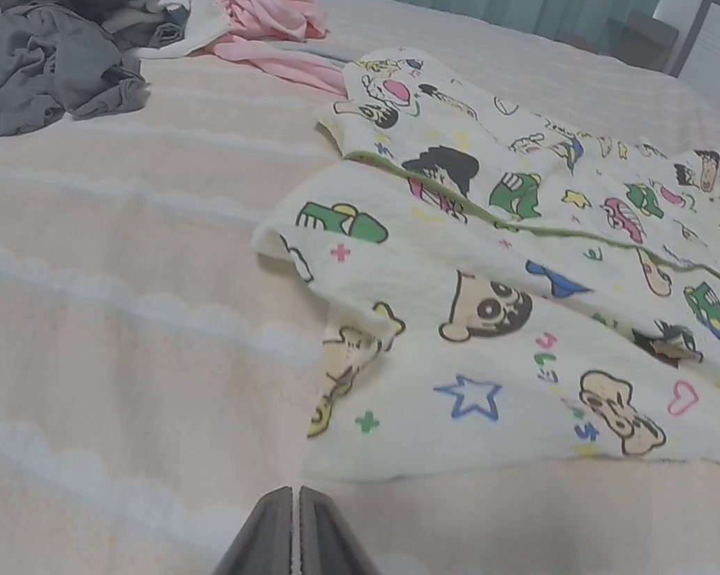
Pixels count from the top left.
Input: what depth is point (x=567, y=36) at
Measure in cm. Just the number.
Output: 127.7
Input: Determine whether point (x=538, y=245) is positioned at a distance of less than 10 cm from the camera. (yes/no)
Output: no
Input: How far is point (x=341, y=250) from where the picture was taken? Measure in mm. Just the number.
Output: 154
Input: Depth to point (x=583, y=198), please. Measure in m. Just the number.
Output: 0.257
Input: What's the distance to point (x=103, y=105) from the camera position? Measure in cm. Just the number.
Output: 24.6
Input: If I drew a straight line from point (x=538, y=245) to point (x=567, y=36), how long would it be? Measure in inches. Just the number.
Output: 66.0
